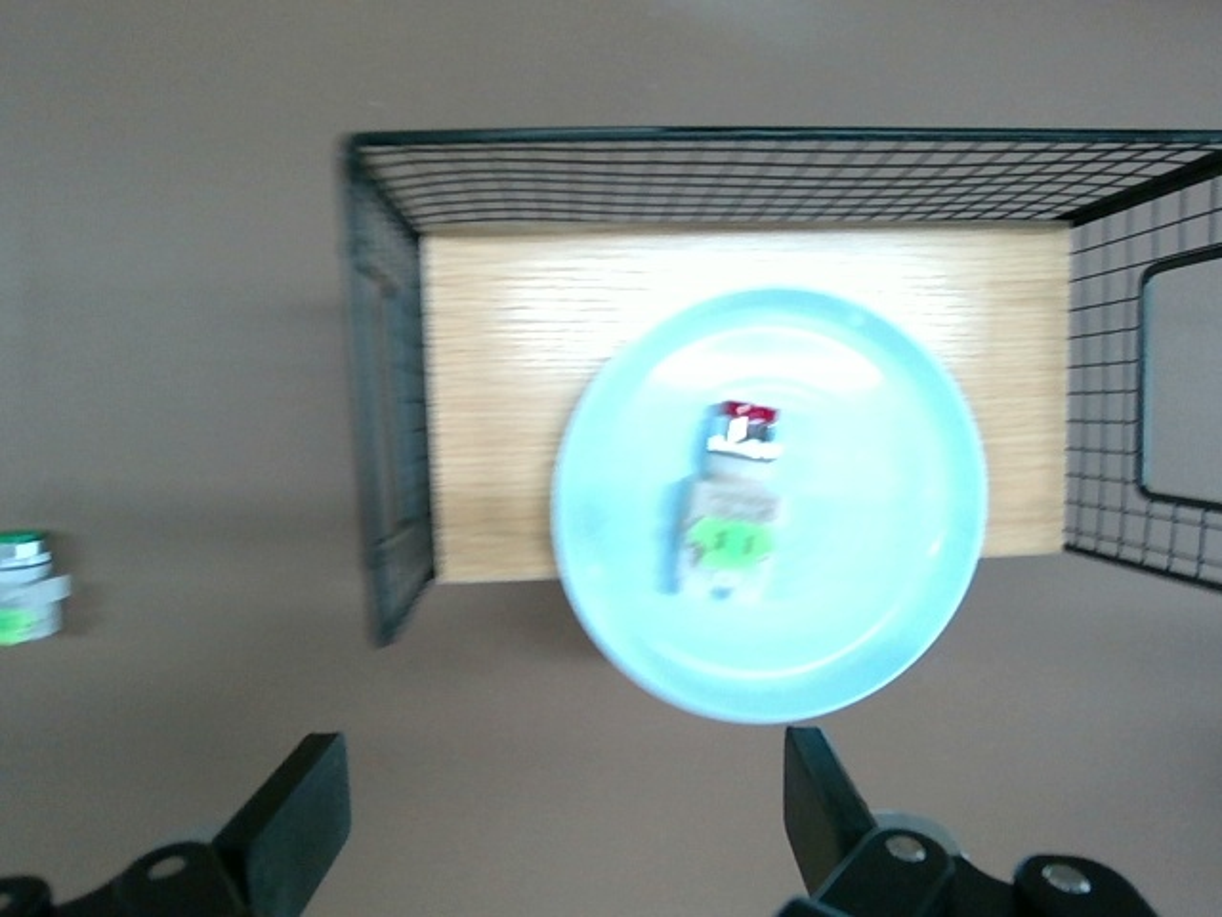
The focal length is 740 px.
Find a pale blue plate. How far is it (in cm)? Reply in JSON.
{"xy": [881, 469], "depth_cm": 32.8}
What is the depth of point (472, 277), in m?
0.312
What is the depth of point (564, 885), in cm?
50.5
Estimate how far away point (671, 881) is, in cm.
51.1
